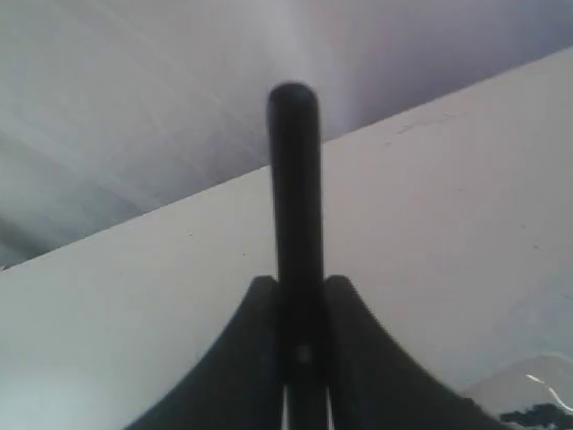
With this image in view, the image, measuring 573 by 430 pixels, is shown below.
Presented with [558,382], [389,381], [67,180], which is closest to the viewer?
[389,381]

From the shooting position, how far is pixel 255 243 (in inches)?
26.11

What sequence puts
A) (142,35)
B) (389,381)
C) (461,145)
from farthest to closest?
(142,35), (461,145), (389,381)

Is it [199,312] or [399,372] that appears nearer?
[399,372]

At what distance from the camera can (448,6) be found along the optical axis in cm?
55.8

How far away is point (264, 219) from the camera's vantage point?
2.218ft

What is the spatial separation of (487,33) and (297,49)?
227 mm

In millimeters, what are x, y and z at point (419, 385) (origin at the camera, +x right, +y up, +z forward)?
(19, -24, 75)

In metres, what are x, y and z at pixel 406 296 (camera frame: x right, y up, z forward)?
(0.113, -0.076, 0.487)

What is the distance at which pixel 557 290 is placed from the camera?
404 millimetres

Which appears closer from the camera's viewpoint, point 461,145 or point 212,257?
point 461,145

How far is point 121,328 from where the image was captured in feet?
2.518

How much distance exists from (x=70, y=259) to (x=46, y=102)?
1.053ft

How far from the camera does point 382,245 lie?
20.95 inches

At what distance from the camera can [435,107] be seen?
574 millimetres

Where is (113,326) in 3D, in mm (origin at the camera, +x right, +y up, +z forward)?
(-258, -166, 784)

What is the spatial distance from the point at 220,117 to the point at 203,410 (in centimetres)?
74.0

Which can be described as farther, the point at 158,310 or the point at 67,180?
the point at 67,180

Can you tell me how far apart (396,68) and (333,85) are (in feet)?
0.289

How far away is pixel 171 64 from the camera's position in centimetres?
69.6

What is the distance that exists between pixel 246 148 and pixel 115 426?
43.9 centimetres

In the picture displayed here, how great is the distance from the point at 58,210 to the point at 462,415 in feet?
3.799

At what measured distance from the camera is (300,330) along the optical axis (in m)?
0.105
